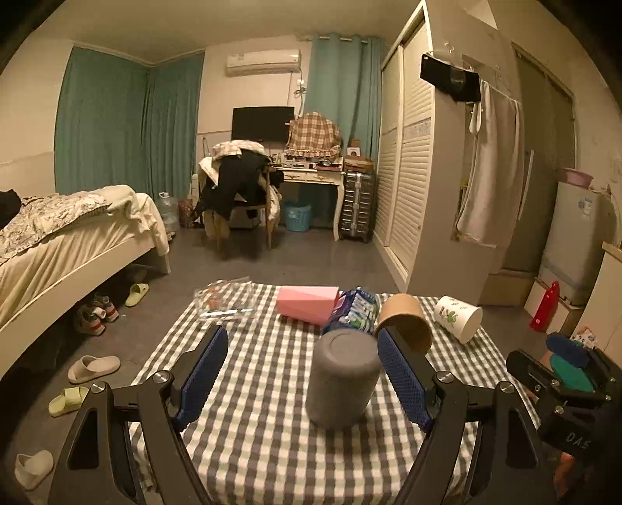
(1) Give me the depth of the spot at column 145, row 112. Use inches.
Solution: 93.6 in, roughly.
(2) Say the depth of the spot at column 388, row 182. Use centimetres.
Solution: Approximately 201.0 cm.
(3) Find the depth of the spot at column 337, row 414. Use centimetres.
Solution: The spot at column 337, row 414 sits about 20.3 cm away.
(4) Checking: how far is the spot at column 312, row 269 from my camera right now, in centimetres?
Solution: Around 181.1 cm.
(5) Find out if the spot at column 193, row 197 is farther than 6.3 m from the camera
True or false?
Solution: false
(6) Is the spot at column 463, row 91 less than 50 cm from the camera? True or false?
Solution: false
